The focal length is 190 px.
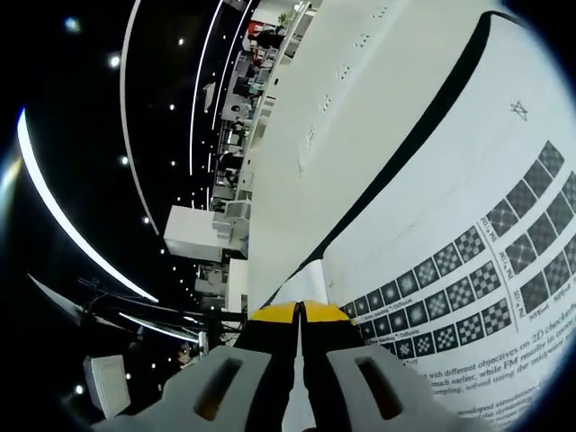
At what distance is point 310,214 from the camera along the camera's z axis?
180mm

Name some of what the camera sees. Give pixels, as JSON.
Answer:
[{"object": "printed page", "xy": [467, 269]}]

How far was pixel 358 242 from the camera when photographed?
91 mm

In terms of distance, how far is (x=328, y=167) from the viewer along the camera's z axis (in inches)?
6.20

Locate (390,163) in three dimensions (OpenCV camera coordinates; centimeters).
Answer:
(5.0, -3.0, 8.8)

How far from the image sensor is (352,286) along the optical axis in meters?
0.089

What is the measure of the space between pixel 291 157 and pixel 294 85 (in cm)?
23.1

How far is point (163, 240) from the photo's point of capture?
13.003 ft

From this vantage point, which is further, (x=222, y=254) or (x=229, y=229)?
(x=222, y=254)

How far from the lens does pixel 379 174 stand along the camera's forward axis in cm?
9.6

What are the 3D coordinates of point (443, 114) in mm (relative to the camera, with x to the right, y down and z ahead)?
(64, -46, 54)

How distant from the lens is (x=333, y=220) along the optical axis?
0.452 feet

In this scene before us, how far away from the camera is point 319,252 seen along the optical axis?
152mm

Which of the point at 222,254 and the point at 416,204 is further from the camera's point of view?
the point at 222,254

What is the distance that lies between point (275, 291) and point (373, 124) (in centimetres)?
23.1

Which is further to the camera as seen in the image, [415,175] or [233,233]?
[233,233]

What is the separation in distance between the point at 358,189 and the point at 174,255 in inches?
219.38

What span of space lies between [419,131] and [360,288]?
0.264 ft
